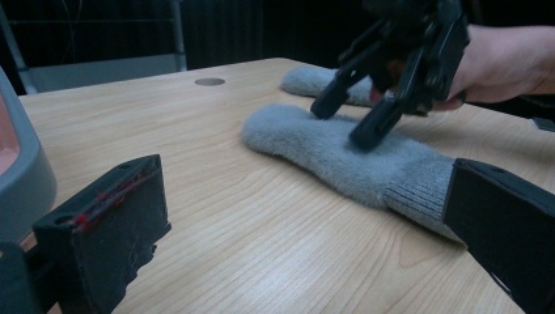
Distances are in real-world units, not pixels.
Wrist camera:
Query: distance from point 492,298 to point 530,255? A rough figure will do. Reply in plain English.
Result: About 11 cm apart.
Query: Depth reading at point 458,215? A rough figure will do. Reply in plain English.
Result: Roughly 8 cm.
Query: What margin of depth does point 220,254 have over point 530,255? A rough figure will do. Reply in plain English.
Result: I'd say 10 cm.
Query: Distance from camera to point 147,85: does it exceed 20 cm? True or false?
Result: true
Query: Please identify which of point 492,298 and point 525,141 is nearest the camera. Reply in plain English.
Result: Closer: point 492,298
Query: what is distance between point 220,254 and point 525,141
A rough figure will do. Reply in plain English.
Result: Approximately 36 cm.
